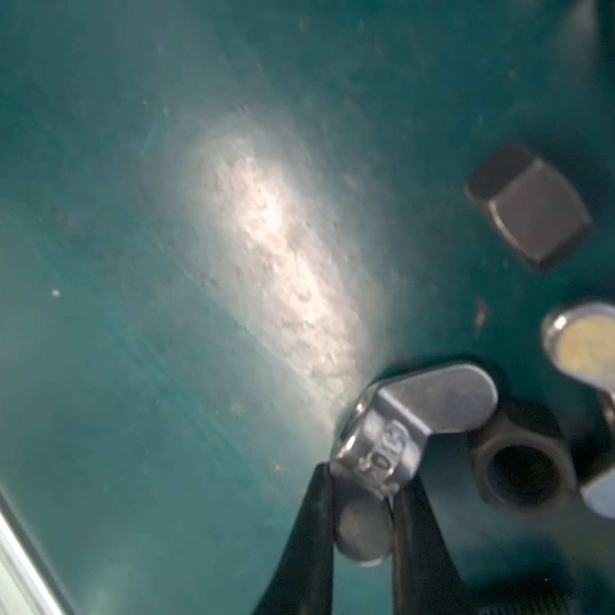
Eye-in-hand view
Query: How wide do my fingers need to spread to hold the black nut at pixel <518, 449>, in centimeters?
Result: 2.1 cm
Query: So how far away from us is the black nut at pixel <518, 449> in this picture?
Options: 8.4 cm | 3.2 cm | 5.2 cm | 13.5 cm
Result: 8.4 cm
